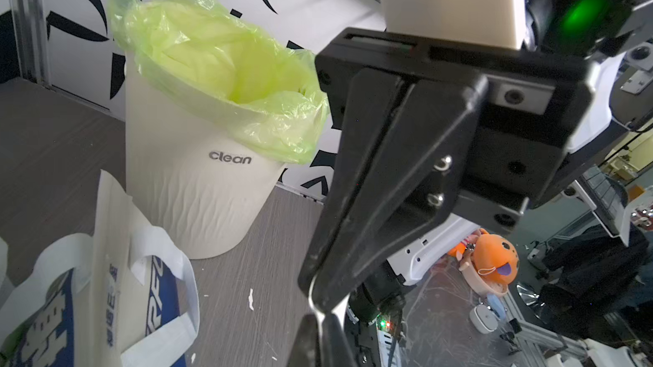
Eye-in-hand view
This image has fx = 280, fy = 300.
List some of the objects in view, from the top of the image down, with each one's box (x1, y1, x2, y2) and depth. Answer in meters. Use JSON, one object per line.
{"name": "white trash can", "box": [126, 55, 284, 259], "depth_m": 0.352}
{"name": "orange plush toy", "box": [472, 234, 518, 285], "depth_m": 0.695}
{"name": "small white device", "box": [469, 304, 498, 334], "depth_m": 0.645}

